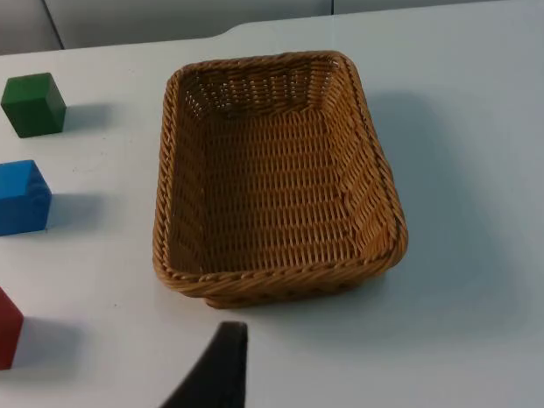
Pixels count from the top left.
### How far from the blue cube @ (17,197) is the basket @ (278,277)? Roughly is fine. Write numbers in words.
Twenty-six centimetres

### Which is more close to camera, the basket @ (278,277) or point (429,254)?
The basket @ (278,277)

### What distance is point (462,82) from the camera at? Roughly is fine. Write numbers in words.
Sixty-four centimetres

### From the camera, how far is point (520,129)? Roughly is fine. Write numbers in words.
Fifty-seven centimetres

### what's the real distance point (187,245) to point (377,80)
Roughly is fine. Write numbers in words.
Thirty-four centimetres

